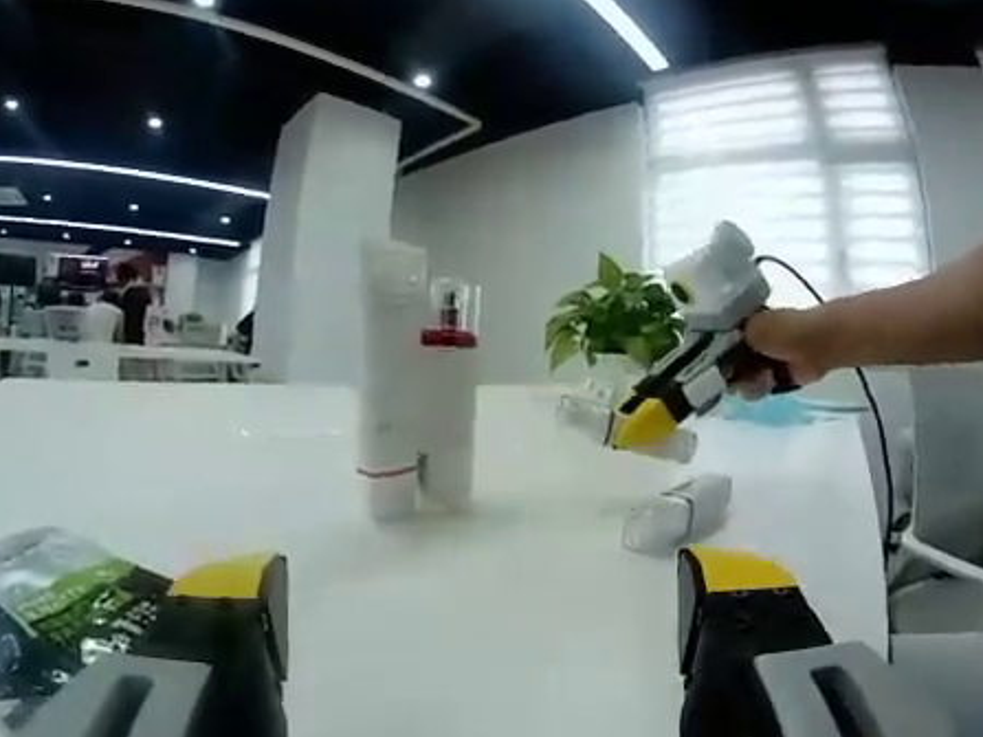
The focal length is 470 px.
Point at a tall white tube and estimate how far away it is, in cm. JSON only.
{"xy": [394, 269], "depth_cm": 29.5}
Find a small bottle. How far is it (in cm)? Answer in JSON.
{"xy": [447, 337], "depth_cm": 32.0}
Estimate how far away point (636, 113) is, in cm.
263.8
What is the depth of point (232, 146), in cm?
372.1
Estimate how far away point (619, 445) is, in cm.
33.4
